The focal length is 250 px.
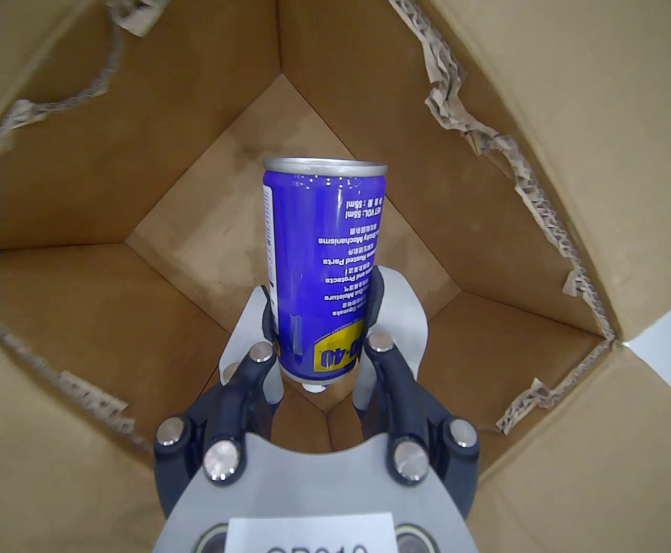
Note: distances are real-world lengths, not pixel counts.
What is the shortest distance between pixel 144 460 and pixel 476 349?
24.9cm

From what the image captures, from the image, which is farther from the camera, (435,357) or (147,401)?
(435,357)

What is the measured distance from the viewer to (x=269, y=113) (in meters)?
0.228

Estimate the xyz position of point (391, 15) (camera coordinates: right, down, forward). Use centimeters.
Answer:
(2.8, -11.0, 9.6)

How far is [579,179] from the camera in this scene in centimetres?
10.3

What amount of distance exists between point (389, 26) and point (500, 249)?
147 millimetres

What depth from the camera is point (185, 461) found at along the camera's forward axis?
62mm

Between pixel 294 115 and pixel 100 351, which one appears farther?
pixel 294 115

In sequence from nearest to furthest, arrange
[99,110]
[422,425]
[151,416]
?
[422,425]
[99,110]
[151,416]

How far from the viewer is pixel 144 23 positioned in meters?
0.091

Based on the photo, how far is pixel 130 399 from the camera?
144mm

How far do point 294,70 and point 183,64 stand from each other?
0.339 feet

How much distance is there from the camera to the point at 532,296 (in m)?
0.178

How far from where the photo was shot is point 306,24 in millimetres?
138

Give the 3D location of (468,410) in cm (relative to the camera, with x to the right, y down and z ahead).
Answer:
(11.1, 10.1, 18.9)

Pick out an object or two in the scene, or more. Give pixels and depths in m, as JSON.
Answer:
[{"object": "box", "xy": [131, 173], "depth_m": 0.166}, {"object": "blue can", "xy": [325, 230], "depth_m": 0.079}]

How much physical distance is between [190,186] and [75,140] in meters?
0.120

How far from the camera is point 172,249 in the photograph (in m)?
0.244
